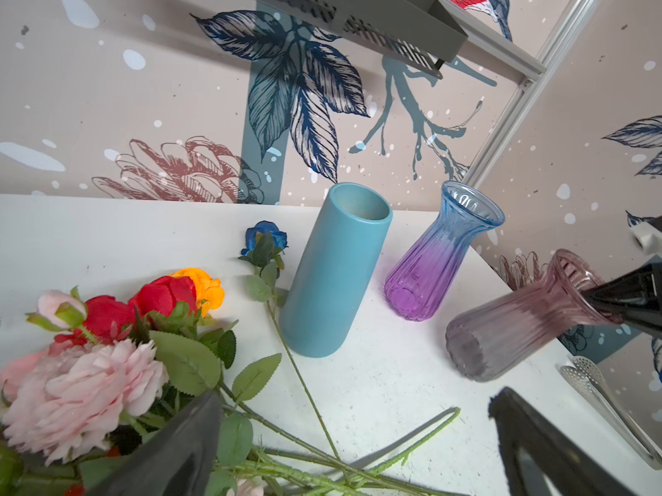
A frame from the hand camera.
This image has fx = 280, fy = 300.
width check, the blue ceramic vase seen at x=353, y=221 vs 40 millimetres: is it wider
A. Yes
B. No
A
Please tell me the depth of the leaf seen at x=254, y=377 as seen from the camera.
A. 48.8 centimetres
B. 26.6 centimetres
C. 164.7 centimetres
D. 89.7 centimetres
B
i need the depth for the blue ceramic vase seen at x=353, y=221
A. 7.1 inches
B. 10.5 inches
B
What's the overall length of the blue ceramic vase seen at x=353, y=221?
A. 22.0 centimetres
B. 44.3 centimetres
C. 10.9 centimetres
A
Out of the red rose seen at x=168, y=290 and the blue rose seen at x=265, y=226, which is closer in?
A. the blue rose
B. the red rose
B
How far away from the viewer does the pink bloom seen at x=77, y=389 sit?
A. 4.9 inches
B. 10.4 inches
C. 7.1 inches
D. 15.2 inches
C
